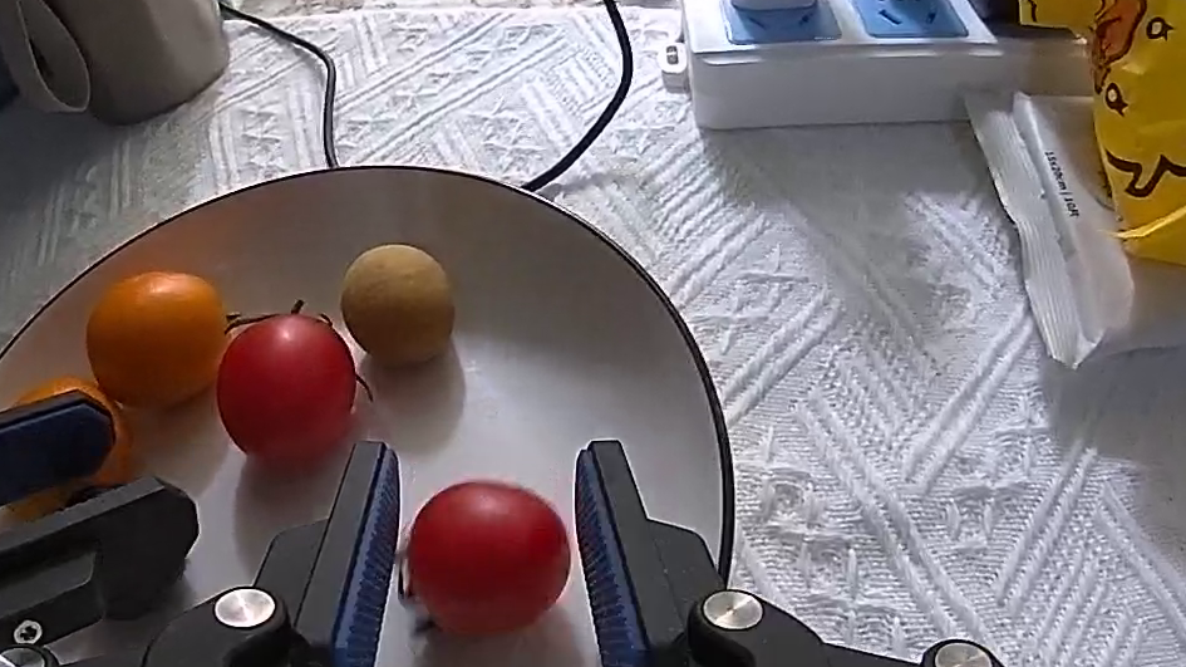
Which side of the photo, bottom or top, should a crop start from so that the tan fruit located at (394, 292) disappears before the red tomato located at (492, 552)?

Top.

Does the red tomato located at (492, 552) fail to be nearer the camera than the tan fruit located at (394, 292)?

No.

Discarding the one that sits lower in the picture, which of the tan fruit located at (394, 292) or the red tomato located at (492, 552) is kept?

The tan fruit.

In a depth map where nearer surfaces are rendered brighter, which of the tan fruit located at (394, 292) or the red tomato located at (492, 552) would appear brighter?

The red tomato.

